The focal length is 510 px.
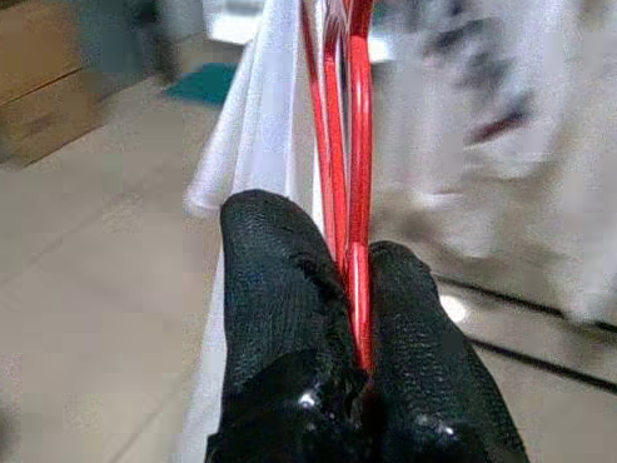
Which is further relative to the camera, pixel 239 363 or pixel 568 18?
pixel 568 18

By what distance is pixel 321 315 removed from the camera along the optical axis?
6.4 centimetres

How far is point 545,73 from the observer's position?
0.580 meters

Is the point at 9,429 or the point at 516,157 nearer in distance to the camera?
the point at 516,157

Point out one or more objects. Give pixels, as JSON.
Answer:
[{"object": "thin red hanger", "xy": [343, 125]}]

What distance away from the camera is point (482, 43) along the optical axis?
0.659m

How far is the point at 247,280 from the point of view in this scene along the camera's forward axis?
0.231ft

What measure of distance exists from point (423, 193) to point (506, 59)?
30.9cm

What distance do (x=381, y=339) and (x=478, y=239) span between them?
83.4 cm

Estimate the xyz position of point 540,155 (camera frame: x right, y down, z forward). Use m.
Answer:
(0.291, -0.096, 0.632)

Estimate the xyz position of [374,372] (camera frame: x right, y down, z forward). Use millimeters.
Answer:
(8, 18, 65)

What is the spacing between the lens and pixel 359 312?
72 mm

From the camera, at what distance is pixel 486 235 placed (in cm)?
85.3

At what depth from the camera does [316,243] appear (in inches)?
3.00

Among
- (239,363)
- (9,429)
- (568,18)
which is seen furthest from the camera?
(9,429)

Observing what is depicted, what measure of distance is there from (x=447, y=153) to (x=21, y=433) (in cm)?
92.5

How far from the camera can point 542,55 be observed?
22.53 inches

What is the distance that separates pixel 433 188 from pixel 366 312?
2.682 ft
